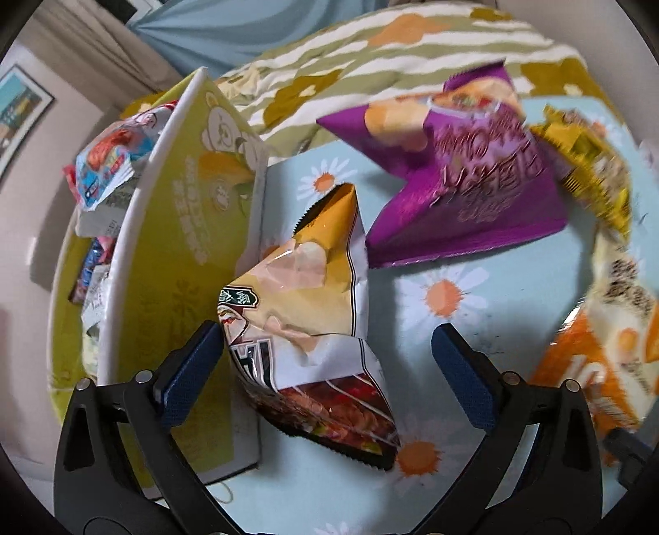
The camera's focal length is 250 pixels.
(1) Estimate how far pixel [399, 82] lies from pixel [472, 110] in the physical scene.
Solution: Approximately 21.1 inches
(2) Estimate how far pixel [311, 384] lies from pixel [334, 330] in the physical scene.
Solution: Approximately 0.9 inches
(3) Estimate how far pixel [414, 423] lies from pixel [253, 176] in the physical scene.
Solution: Approximately 9.1 inches
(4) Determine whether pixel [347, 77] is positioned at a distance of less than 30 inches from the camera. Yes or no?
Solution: Yes
